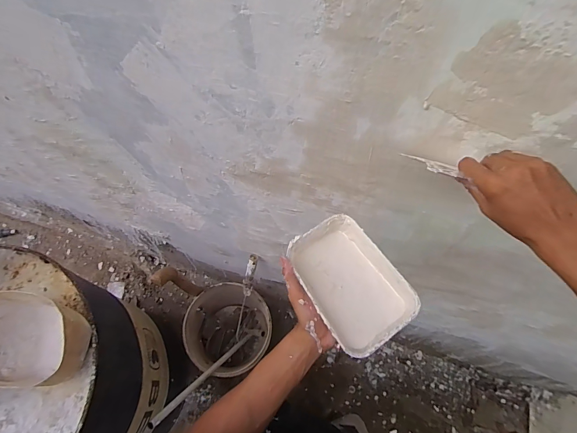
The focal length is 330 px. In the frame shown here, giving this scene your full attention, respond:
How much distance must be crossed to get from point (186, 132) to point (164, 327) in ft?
4.086

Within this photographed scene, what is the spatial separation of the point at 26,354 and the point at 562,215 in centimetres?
86.1

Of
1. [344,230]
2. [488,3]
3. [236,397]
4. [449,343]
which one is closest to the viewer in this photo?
[488,3]

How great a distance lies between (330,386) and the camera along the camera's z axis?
150.9cm

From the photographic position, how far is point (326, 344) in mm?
464

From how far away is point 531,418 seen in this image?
1530mm

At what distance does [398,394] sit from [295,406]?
51.8cm

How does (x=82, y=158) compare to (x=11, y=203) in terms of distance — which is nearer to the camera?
(x=82, y=158)

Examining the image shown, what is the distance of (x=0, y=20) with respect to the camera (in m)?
0.507

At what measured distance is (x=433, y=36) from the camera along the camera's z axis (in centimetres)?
35.1

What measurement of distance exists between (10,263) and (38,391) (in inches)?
11.71

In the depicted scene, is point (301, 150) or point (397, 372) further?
point (397, 372)

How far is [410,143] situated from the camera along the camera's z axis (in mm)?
491

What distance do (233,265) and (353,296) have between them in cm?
85.3

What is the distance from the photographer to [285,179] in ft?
2.190

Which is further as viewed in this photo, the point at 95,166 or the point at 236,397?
the point at 95,166

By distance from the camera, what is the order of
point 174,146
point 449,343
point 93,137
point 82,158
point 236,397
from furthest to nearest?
point 449,343, point 82,158, point 93,137, point 174,146, point 236,397

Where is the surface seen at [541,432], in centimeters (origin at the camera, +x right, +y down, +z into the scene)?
(106.5, 91.6, 151.4)

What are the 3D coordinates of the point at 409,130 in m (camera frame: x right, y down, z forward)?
(0.162, -0.117, 0.468)

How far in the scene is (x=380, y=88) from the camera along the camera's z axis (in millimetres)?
421

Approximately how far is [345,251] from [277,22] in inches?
12.54

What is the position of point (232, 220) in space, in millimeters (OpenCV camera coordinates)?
(-159, 11, 928)

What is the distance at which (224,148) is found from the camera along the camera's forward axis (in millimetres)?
633
